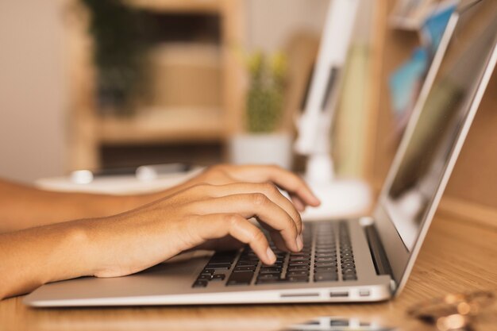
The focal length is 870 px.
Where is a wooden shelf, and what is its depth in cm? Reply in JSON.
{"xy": [162, 128], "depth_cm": 227.3}
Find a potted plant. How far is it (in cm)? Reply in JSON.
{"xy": [263, 114], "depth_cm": 129.8}
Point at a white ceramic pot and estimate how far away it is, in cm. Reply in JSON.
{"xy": [261, 149], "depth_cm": 122.1}
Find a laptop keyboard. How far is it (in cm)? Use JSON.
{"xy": [288, 266], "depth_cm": 73.5}
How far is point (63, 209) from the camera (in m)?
0.908
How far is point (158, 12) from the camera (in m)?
2.304
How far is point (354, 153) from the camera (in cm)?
134.2
